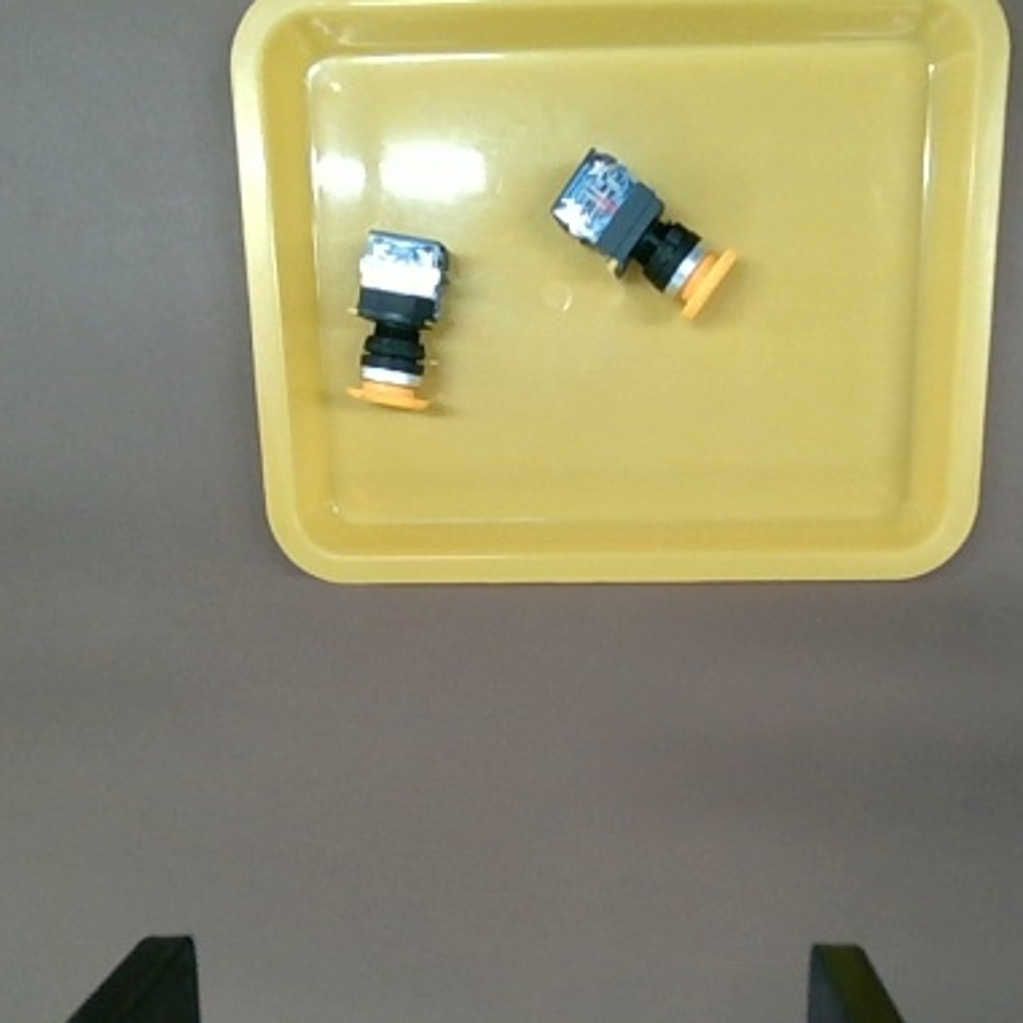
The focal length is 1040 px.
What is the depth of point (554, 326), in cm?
49.6
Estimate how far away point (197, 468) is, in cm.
51.7
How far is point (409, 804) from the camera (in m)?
0.551
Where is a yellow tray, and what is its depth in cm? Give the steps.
Location: (809, 108)
Edge pixels: (249, 275), (991, 270)
Size in pixels = sqrt((991 - 249)**2 + (275 - 270)**2) = 742 px
Actual size ~ 33.5 cm
Distance from the camera = focal length * actual size / size in pixels = 1040 * 33.5 / 742 = 47.0 cm
